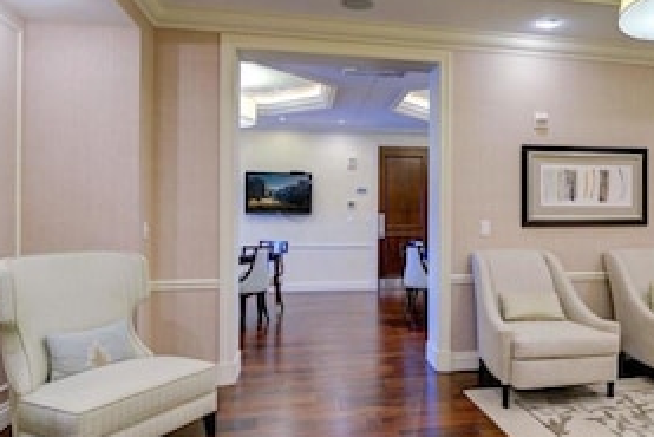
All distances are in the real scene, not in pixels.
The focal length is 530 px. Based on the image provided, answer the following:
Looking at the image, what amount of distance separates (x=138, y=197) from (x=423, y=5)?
86.9 inches

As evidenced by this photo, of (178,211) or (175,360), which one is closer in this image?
(175,360)

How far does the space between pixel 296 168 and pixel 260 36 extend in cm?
467

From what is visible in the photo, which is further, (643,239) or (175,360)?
(643,239)

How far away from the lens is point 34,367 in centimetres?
278

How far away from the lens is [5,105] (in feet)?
11.2

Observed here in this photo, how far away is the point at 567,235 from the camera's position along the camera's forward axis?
4003mm

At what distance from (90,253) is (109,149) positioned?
0.72 metres

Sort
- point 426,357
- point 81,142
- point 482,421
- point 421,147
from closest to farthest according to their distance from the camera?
point 482,421
point 81,142
point 426,357
point 421,147

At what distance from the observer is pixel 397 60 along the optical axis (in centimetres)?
397

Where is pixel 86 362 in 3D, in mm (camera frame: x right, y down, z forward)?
(-1130, 710, 2899)

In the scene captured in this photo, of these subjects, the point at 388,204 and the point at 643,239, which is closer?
the point at 643,239

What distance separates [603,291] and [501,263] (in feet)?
3.24

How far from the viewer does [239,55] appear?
4002 mm

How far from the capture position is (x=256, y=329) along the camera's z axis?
5.78 metres

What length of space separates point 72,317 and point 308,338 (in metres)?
2.61

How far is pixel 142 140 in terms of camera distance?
3.62m

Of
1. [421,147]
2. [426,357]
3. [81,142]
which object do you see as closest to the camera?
[81,142]

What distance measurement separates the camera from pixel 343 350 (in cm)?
477

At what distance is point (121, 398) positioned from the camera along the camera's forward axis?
2.54 m

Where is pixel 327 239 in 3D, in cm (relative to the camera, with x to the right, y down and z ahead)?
(13, 33, 849)

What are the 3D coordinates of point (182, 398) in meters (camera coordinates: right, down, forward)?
(-0.66, 0.89, 2.81)

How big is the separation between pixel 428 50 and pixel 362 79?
163 cm
